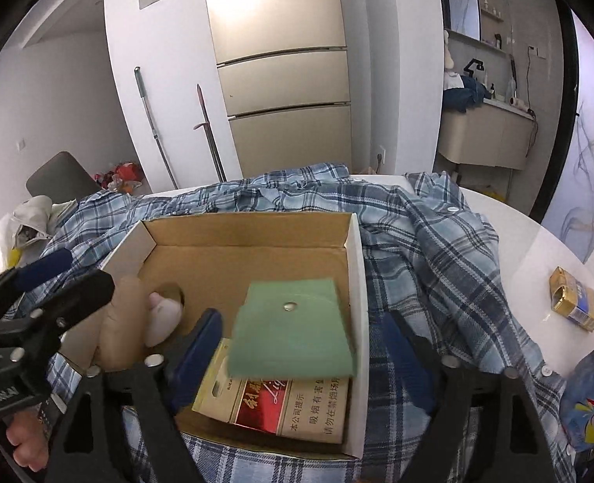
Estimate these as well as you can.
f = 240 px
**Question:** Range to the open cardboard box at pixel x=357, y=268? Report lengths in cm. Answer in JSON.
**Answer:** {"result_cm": 16.1}

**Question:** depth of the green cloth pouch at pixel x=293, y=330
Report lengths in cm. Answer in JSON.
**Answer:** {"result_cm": 13.8}

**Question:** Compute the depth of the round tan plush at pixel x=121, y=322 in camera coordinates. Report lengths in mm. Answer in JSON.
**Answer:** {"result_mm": 125}

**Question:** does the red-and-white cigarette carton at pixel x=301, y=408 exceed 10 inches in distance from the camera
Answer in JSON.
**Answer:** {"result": false}

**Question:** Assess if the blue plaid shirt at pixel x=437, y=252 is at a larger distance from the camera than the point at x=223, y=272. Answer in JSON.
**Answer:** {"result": false}

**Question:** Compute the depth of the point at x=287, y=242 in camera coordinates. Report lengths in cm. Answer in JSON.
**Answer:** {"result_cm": 23.1}

